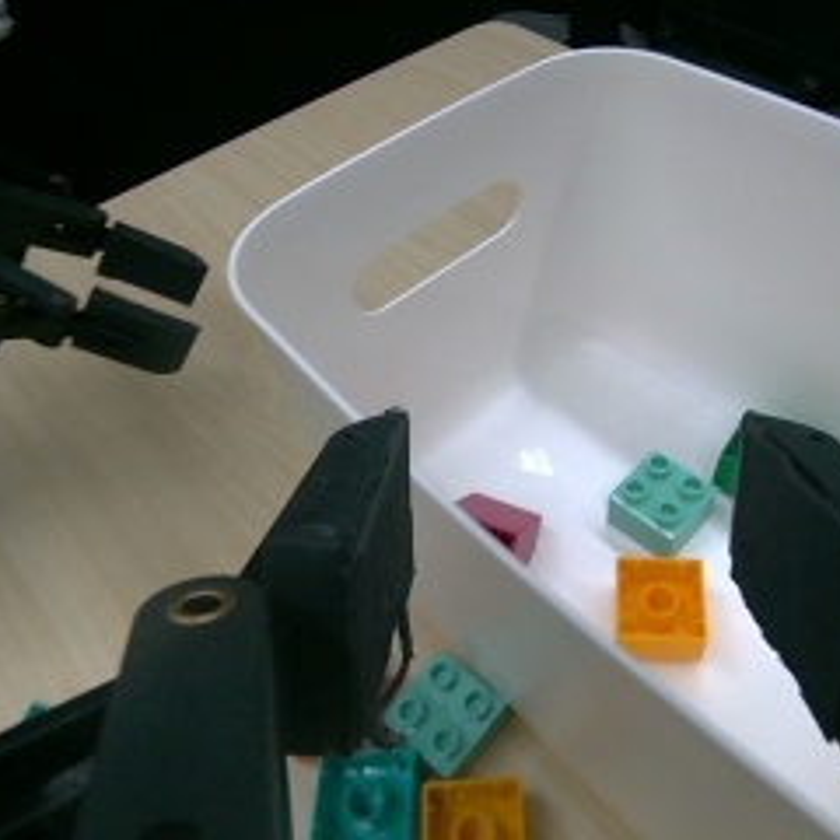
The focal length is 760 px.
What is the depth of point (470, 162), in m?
0.28
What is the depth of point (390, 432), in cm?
9.4
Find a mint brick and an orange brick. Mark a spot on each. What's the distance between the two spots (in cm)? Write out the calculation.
Mint brick: at (663, 502), depth: about 30.0 cm
Orange brick: at (663, 610), depth: about 27.9 cm
Difference across the image: about 3.8 cm
Depth difference = 30.0 - 27.9 = 2.1 cm
Distance = sqrt(difference across the image^2 + depth difference^2) = sqrt(3.8^2 + 2.1^2) = 4.3 cm
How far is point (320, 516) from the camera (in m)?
0.07
